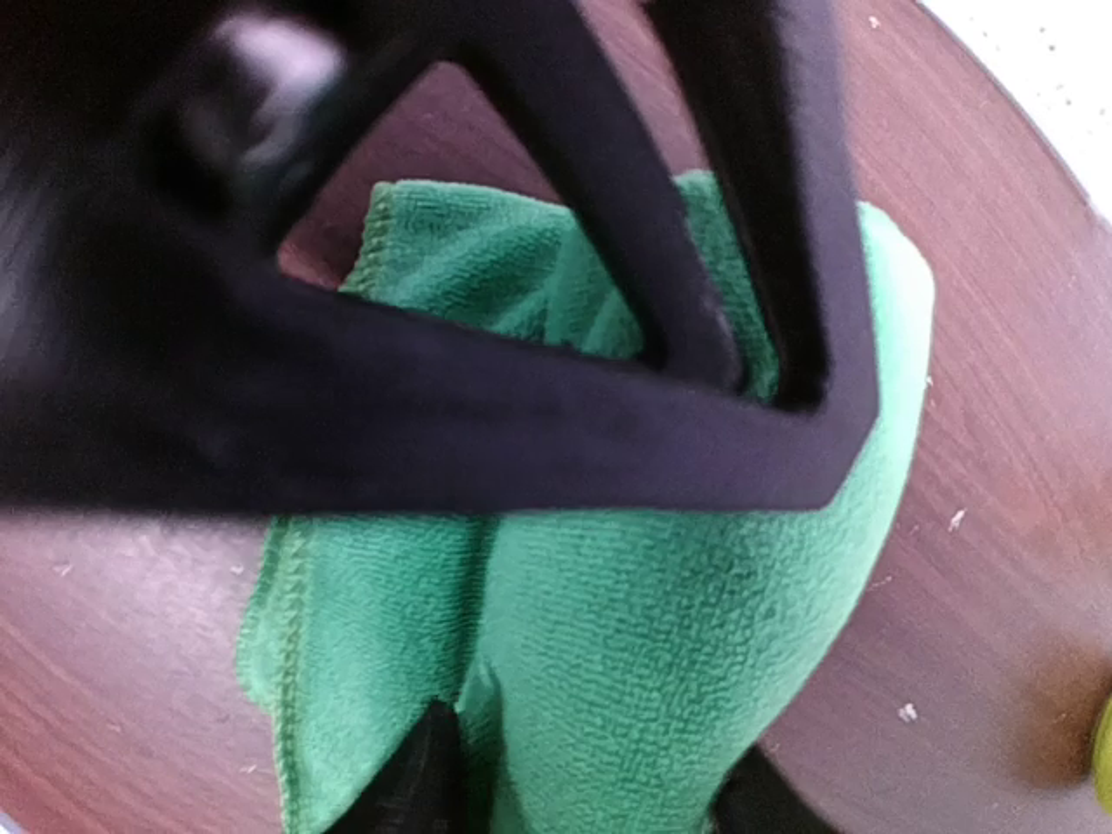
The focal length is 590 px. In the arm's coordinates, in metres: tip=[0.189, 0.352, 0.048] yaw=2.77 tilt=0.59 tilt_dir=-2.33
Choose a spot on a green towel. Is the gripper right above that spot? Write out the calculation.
Green towel: pixel (612, 652)
Going straight down, the gripper lands at: (574, 729)
Error right in the picture ≈ -0.002 m
Error up in the picture ≈ 0.022 m
Picture right, in the arm's axes = (cos(yaw), sin(yaw)) = (cos(2.77), sin(2.77)) = (-0.932, 0.363)
Picture up, in the arm's axes = (-sin(yaw), cos(yaw)) = (-0.363, -0.932)
Move = error right · picture right + error up · picture up = -0.002 · (-0.932, 0.363) + 0.022 · (-0.363, -0.932) = (-0.006, -0.021) m
Goal = tip + move = (0.189, 0.352) + (-0.006, -0.021) = (0.183, 0.331) m
Distance to move = √((-0.006)² + (-0.021)²) = 0.022 m
Lined up (within 0.02 m)? 0.022 ≥ 0.02, so no
